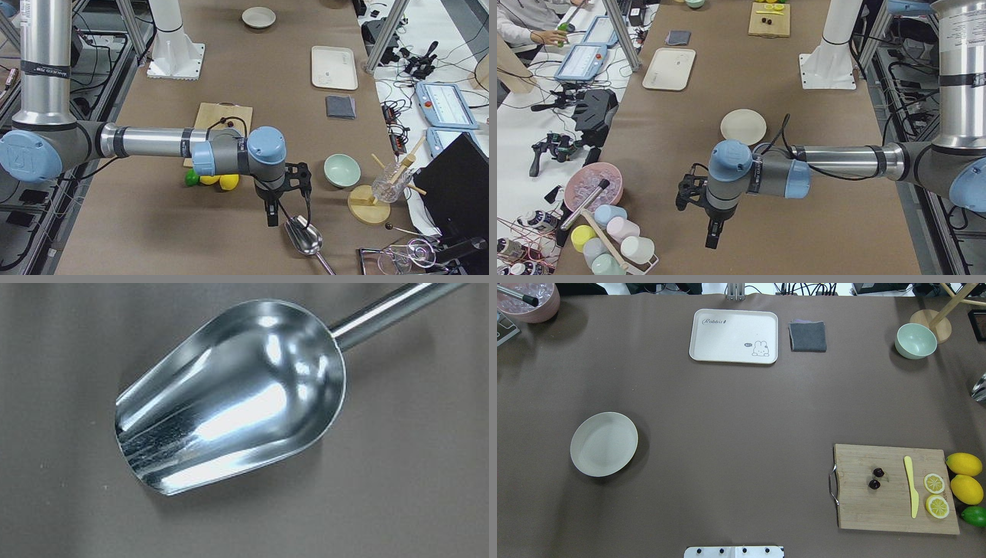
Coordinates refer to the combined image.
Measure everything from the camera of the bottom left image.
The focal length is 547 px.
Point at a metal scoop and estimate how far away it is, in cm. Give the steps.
Position in the image: (232, 401)
Edges: (276, 300), (323, 434)
Size in pixels = sqrt((323 - 276)**2 + (434 - 300)**2) = 142 px
Actual size ~ 8.6 cm
Depth = focal length * actual size / size in pixels = 547 * 8.6 / 142 = 33.1 cm
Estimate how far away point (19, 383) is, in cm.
36.1
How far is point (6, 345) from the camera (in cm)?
36.4
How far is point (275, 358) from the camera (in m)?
0.34
